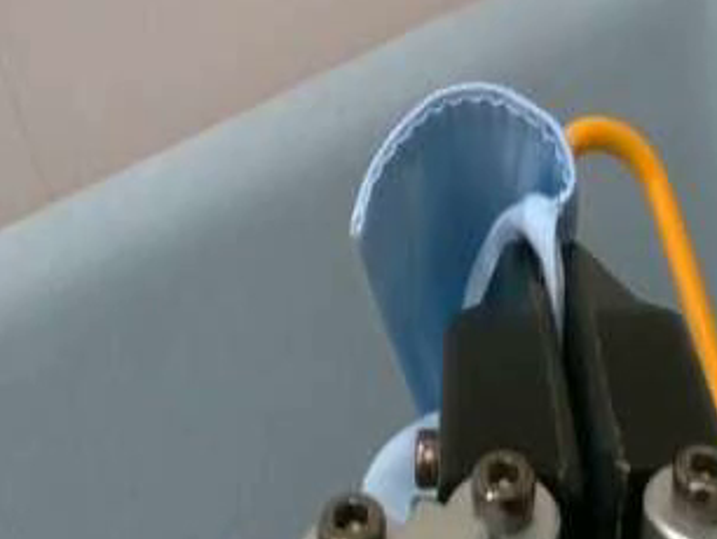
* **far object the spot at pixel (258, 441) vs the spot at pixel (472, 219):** The spot at pixel (258, 441)
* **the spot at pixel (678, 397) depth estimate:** 95 mm
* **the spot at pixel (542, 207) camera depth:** 125 mm
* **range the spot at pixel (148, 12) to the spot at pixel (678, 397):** 615 mm
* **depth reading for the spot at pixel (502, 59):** 621 mm
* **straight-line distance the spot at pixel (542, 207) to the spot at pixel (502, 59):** 519 mm
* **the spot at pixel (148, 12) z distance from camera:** 649 mm
